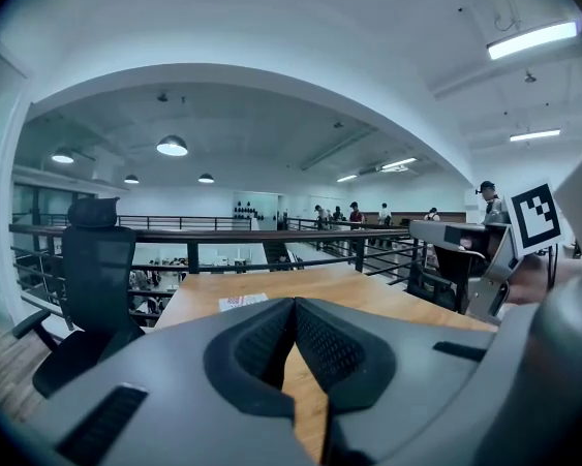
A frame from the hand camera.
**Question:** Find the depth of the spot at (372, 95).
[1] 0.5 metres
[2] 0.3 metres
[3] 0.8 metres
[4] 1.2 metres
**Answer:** 4

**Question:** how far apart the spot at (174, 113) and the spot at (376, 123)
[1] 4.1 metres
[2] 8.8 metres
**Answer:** 1

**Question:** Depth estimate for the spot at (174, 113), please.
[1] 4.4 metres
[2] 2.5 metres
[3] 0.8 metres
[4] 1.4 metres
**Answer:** 2

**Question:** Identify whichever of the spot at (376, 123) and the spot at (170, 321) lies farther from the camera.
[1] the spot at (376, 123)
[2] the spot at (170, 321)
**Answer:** 1

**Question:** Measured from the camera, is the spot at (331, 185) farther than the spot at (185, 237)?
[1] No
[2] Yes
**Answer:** 2

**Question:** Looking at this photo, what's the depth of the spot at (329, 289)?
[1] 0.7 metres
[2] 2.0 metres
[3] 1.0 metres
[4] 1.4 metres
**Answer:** 1

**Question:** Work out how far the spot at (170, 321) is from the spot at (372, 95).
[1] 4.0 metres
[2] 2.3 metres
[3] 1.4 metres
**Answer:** 2

